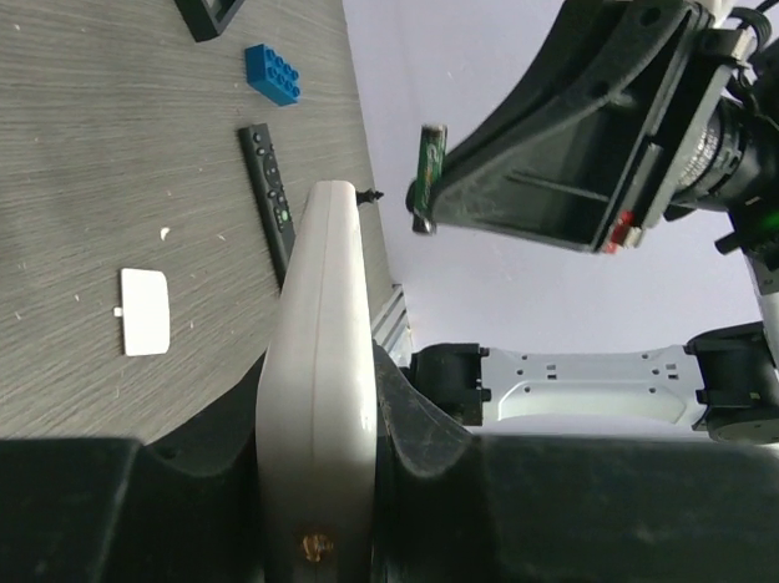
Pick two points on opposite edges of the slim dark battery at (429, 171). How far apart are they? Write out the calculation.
Physical size ≈ 4.1 cm
Endpoints: (422, 233), (435, 124)
Size in the image = √((435 − 422)² + (233 − 124)²) = 110 px
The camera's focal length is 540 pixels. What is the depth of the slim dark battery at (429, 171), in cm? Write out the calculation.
Depth = focal length × physical size ÷ size in the image = 540 × 4.1 ÷ 110 = 20.1 cm
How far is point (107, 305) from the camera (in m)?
0.288
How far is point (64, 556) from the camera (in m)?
0.034
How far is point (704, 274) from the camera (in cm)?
74.1
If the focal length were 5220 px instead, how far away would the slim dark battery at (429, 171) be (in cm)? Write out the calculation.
Depth = focal length × physical size ÷ size in the image = 5220 × 4.1 ÷ 110 = 194.6 cm
